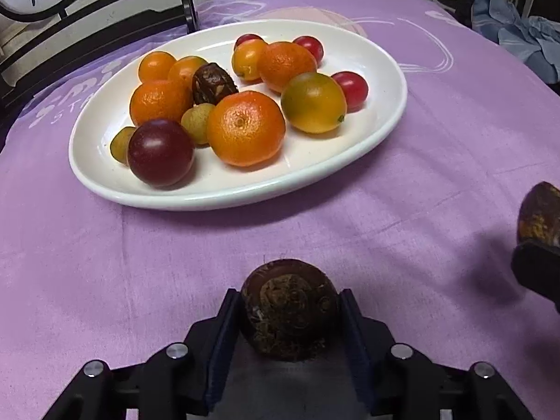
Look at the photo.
Measure the width of the dark brown fruit at pixel (291, 300) from the image. No need to be exact. Use a full sentence.
From the image, the width of the dark brown fruit at pixel (291, 300) is estimated at 3 centimetres.
Let me know the depth of the dark brown fruit at pixel (291, 300). No need to be exact. Use a full sentence.
From the viewpoint of this photo, the dark brown fruit at pixel (291, 300) is 10 centimetres away.
